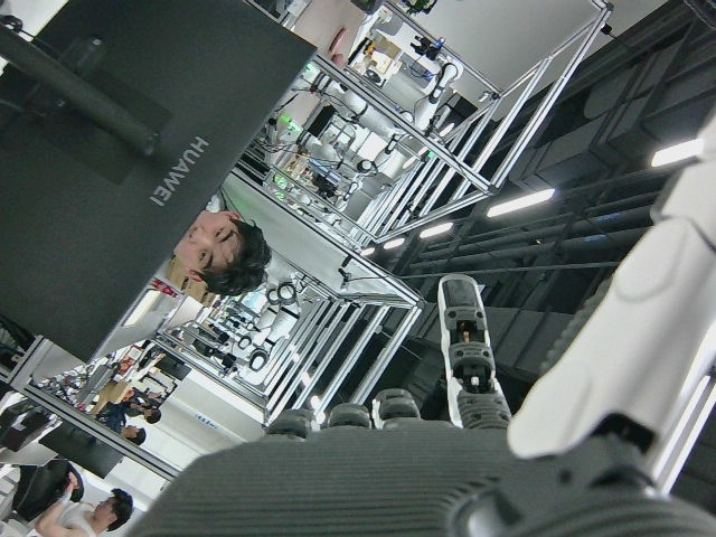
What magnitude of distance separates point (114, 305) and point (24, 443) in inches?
72.83

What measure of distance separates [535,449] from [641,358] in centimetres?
2.4

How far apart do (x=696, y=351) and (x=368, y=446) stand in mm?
61

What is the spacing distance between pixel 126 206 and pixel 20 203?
13.0cm

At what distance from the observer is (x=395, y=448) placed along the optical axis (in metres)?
0.094

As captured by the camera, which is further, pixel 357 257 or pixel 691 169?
pixel 357 257

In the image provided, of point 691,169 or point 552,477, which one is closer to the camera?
point 552,477

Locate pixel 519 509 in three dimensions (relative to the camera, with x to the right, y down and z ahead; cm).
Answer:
(2.5, 3.6, 7.9)

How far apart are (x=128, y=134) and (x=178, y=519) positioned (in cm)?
61.1

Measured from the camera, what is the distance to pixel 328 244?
2.323 metres

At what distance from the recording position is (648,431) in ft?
0.284

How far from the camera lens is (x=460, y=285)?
0.788ft

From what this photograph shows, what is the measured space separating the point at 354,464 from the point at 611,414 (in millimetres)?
45

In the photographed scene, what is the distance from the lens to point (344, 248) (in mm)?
2283

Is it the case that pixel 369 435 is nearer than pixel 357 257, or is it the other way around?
pixel 369 435

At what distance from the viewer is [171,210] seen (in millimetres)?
674

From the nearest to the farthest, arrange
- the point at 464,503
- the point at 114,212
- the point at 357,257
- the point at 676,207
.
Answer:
the point at 464,503 < the point at 676,207 < the point at 114,212 < the point at 357,257

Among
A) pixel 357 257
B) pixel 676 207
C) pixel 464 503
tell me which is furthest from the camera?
pixel 357 257

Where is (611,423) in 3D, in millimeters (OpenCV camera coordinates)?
(42, 25, 87)

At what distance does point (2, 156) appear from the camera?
0.661m

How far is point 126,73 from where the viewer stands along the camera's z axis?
2.304 feet

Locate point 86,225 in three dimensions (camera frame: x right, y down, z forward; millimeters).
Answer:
(-346, -59, 657)

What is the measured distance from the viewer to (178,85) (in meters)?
0.707
